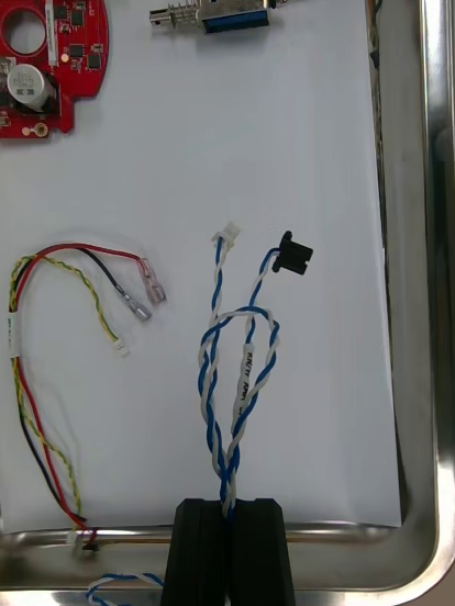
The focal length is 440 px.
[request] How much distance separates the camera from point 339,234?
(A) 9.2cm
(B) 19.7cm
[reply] B
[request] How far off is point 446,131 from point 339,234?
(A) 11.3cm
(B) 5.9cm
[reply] B
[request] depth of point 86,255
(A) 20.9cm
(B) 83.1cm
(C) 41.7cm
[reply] A
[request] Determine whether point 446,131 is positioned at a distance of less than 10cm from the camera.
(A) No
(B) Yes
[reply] A
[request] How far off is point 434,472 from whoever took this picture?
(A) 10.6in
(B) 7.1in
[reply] B
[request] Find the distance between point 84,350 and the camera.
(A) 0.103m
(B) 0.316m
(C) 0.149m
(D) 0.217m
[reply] D
